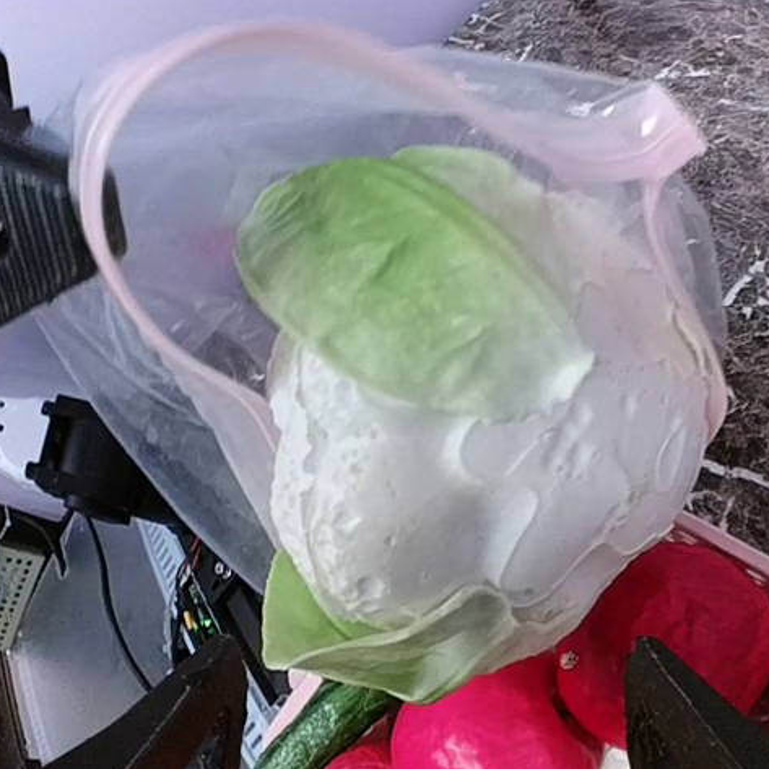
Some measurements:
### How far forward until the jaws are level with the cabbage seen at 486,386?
Approximately 0.021 m.

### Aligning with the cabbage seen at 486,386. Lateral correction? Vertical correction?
Right 0.008 m and up 0.048 m.

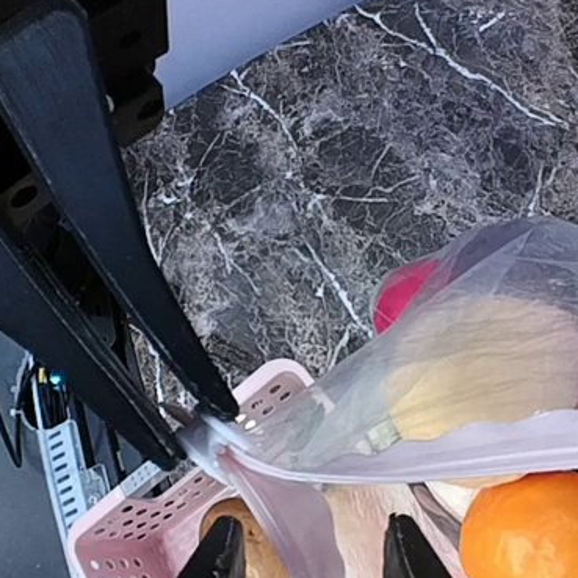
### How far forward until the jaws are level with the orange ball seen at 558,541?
Approximately 0.048 m.

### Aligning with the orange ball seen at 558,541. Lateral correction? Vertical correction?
Right 0.092 m and down 0.080 m.

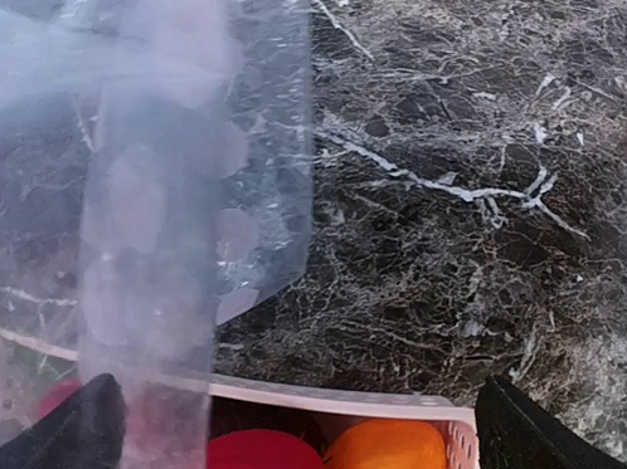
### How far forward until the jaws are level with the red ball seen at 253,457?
Approximately 0.020 m.

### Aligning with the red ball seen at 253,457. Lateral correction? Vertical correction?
Left 0.018 m and down 0.065 m.

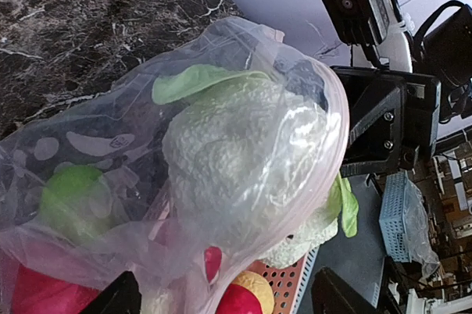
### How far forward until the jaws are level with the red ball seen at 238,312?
Approximately 0.063 m.

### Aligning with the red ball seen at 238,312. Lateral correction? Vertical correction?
Right 0.013 m and down 0.130 m.

